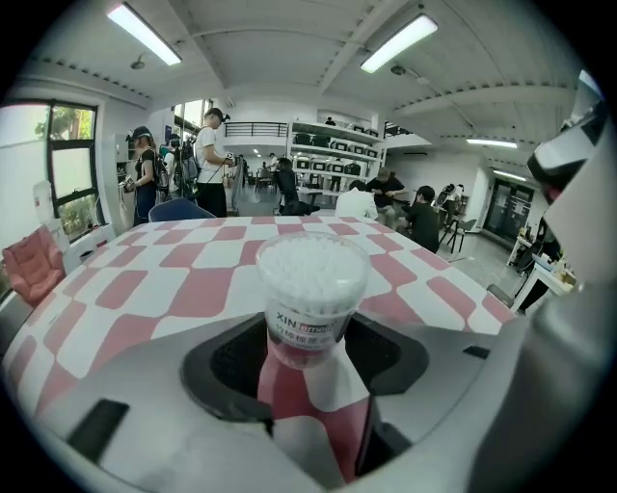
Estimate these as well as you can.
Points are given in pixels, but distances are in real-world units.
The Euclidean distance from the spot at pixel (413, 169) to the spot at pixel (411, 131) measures 2.3 m.
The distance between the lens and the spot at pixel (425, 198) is 1.4 m.
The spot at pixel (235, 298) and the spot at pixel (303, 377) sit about 0.1 m from each other.
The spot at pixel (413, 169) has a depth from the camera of 4.8 m.
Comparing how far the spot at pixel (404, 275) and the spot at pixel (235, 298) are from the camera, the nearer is the spot at pixel (235, 298).
